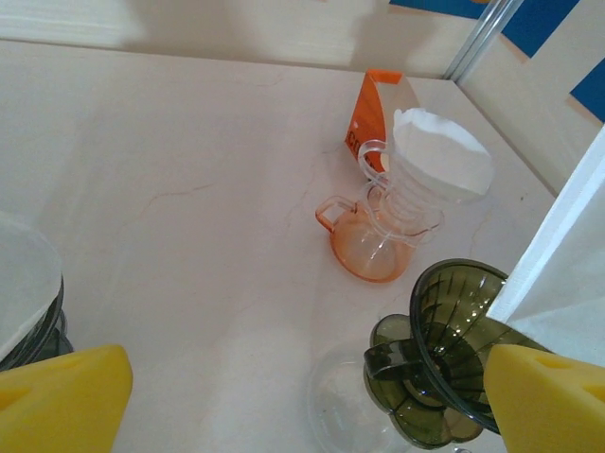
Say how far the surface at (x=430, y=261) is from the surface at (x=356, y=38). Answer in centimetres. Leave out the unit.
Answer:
47.3
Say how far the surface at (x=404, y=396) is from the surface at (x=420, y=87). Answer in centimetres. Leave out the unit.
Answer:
71.5
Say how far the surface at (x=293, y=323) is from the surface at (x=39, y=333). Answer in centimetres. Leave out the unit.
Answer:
25.3
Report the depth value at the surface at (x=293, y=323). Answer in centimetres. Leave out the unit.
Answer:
38.4
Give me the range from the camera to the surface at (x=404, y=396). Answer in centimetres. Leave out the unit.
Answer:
24.8
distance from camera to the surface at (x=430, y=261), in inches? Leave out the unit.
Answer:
19.6
